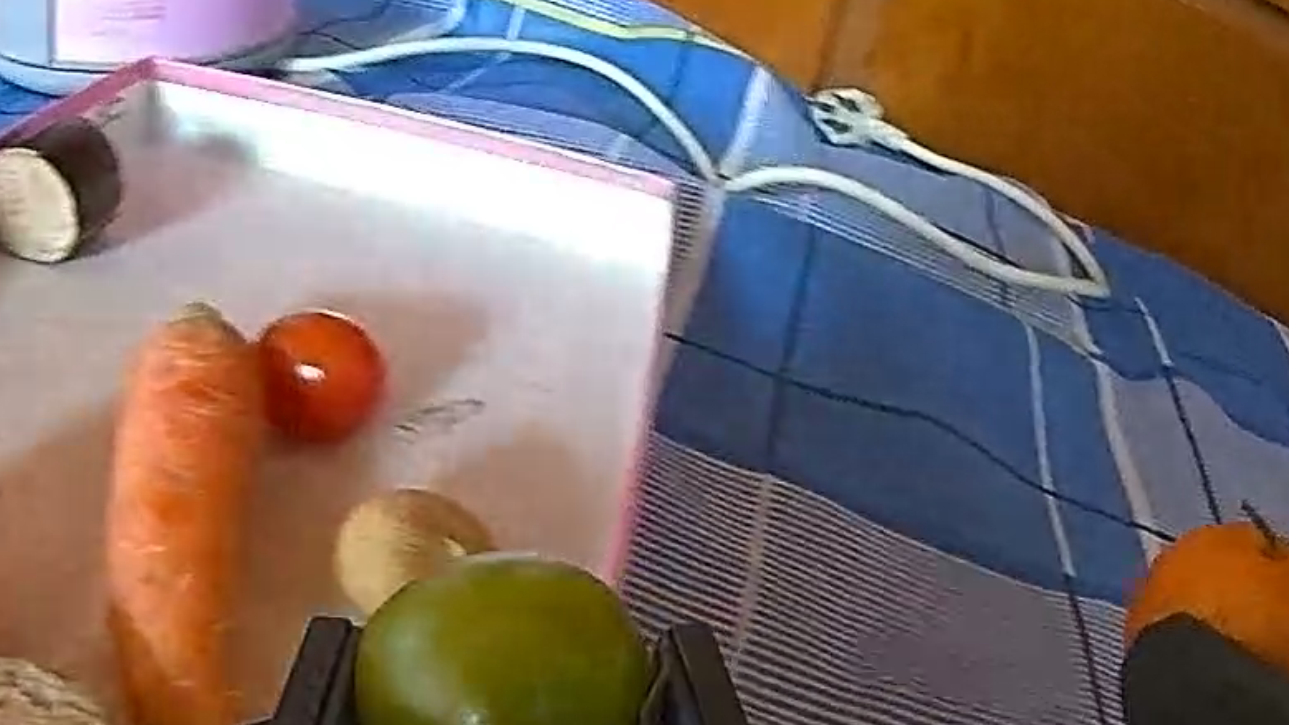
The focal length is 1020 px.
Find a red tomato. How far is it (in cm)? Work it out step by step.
Location: (320, 371)
Endpoints: (311, 310), (337, 445)
Span in pixels = √((337 − 311)² + (445 − 310)²) = 137 px
True span ≈ 2.9 cm
Depth = focal length × true span ÷ span in pixels = 1020 × 2.9 ÷ 137 = 21.6 cm
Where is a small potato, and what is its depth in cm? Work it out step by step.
Location: (406, 542)
Endpoints: (336, 574), (462, 507)
Span in pixels = √((462 − 336)² + (574 − 507)²) = 143 px
True span ≈ 2.5 cm
Depth = focal length × true span ÷ span in pixels = 1020 × 2.5 ÷ 143 = 17.8 cm
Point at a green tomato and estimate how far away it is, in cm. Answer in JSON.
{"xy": [503, 699], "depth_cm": 10.0}
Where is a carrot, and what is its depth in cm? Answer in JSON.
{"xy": [176, 510], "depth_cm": 16.6}
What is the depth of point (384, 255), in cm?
29.8
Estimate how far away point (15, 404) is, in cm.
21.3
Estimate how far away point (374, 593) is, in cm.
17.4
